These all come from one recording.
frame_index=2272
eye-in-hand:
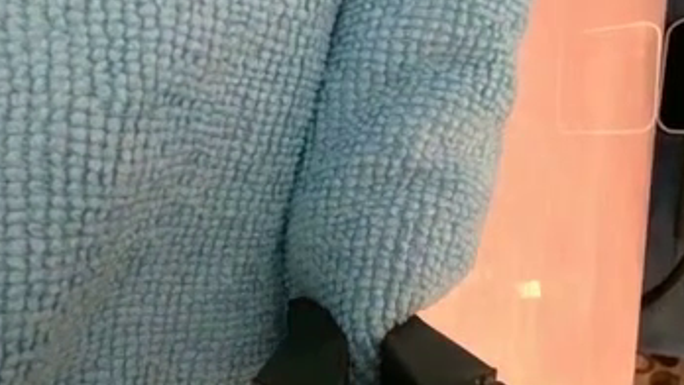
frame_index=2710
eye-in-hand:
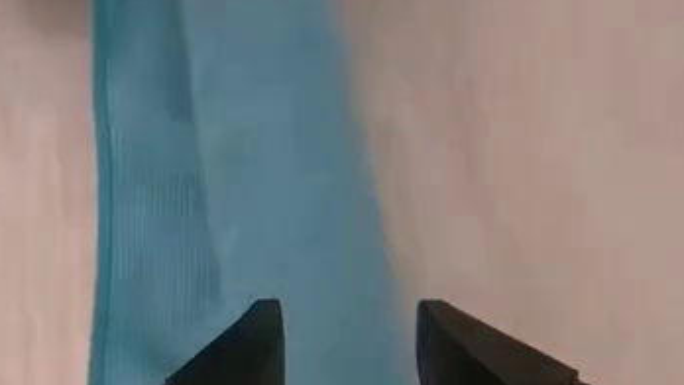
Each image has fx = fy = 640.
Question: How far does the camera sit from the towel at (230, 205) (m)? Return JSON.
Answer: {"answer_m": 0.215}

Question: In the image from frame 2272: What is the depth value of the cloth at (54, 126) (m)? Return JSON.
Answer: {"answer_m": 0.073}

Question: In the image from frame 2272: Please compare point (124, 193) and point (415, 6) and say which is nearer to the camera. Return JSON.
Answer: {"answer": "point (124, 193)"}

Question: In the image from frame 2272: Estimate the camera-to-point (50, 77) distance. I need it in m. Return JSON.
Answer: {"answer_m": 0.072}

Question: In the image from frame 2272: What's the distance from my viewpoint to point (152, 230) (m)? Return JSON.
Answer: {"answer_m": 0.089}

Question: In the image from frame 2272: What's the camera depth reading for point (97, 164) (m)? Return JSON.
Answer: {"answer_m": 0.077}

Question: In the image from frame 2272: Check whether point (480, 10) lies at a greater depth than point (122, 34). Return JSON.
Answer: {"answer": true}

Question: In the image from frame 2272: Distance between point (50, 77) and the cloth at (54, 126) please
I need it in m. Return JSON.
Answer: {"answer_m": 0.006}

